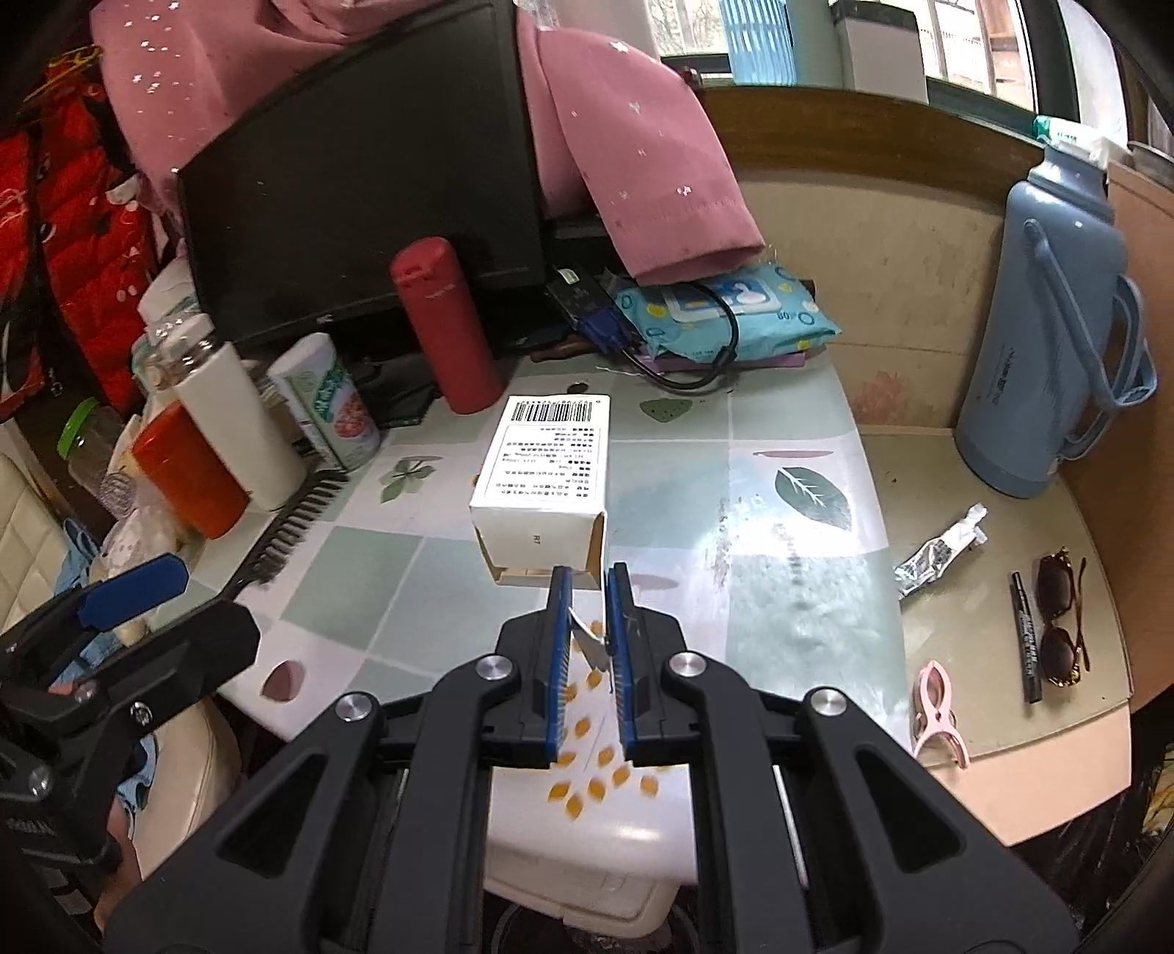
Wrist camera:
Question: Before the grasp: does the small white cardboard box near (x=540, y=498) fit within a 8 centimeters grip aperture? True or false?
Answer: True.

Question: Which one is deeper in the image, the small white cardboard box near (x=540, y=498) or the black monitor near (x=401, y=140)? Reply in plain English.
Answer: The black monitor lies farther out.

Question: what is distance of the pink cloth near (x=617, y=124) to the camera
Reply in plain English.
Answer: The camera is 26.9 centimeters from the pink cloth near (x=617, y=124).

